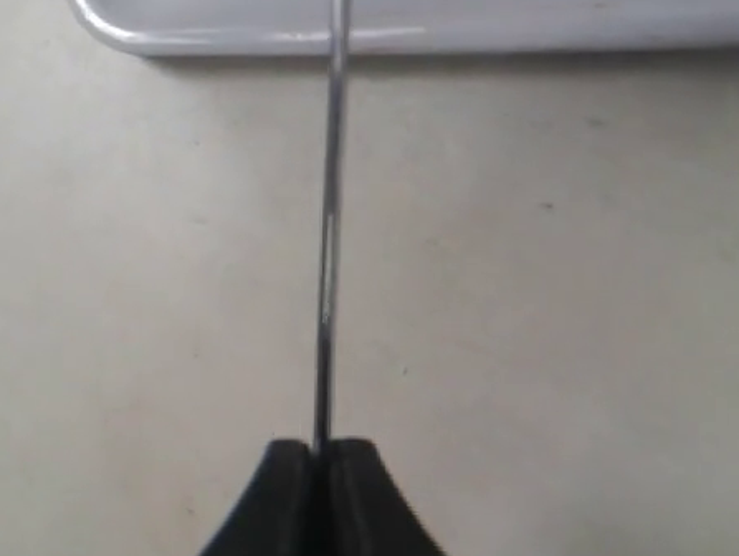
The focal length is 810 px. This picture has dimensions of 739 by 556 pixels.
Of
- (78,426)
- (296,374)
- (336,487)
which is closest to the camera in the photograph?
(336,487)

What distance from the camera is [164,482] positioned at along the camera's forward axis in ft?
0.666

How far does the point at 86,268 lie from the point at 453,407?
0.107 metres

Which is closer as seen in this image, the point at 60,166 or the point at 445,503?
the point at 445,503

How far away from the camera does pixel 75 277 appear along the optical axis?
0.218 m

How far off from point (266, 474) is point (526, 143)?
0.100 m

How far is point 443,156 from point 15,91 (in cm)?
13.1

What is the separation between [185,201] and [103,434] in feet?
0.214

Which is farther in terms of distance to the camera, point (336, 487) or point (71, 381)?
point (71, 381)

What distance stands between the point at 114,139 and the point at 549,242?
11.8 cm

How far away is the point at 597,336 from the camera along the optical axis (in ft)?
0.543

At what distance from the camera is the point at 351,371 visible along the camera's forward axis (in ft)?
0.607

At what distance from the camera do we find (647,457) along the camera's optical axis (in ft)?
0.527

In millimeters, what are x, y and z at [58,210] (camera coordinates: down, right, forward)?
(-19, -86, 222)

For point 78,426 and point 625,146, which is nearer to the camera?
point 625,146

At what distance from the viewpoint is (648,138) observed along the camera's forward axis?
0.164 meters

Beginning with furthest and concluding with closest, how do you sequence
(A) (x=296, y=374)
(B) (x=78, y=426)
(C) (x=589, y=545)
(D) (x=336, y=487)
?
(B) (x=78, y=426), (A) (x=296, y=374), (C) (x=589, y=545), (D) (x=336, y=487)

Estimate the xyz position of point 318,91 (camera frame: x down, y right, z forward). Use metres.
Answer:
(-0.044, -0.012, 0.193)

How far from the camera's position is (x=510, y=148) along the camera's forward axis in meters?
0.174

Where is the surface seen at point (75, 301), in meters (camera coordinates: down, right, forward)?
(0.007, -0.080, 0.218)

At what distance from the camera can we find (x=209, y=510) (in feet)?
0.648

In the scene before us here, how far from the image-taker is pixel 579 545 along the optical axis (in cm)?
16.4
